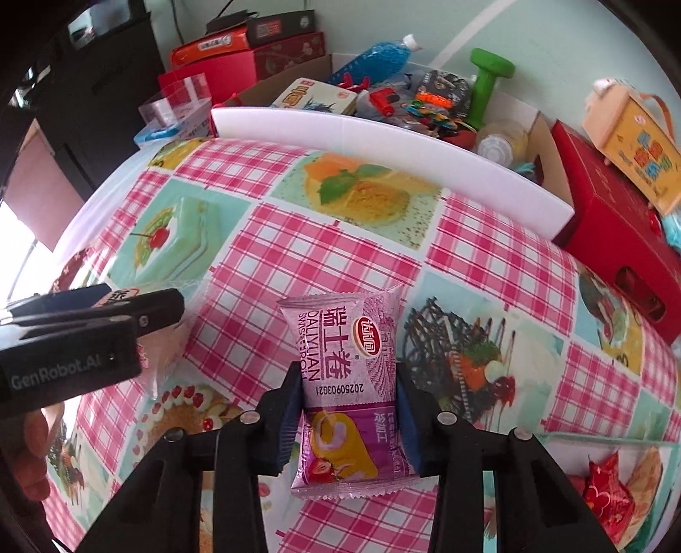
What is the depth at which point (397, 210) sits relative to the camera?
0.564ft

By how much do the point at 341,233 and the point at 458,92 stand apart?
1.133 ft

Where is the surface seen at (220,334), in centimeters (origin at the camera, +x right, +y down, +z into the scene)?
(-7.8, 2.2, 15.0)

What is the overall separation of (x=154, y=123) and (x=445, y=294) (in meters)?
0.52

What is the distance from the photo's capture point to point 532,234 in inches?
6.66

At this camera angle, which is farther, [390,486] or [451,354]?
[451,354]

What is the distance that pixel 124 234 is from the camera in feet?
0.59

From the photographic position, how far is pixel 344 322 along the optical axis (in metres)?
0.11

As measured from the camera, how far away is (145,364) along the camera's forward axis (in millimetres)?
118

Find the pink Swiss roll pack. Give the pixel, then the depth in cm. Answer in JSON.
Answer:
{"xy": [345, 391], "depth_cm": 9.9}

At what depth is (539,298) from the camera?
14.5 centimetres

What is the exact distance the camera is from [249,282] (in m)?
0.16

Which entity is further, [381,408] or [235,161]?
[235,161]

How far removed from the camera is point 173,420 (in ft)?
0.41

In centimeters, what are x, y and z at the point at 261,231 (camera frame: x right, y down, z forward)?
(-5.8, -4.8, 17.2)

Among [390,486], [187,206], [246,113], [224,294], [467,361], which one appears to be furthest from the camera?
[246,113]

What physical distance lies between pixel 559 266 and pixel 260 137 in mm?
314

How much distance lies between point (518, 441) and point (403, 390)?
0.05 m
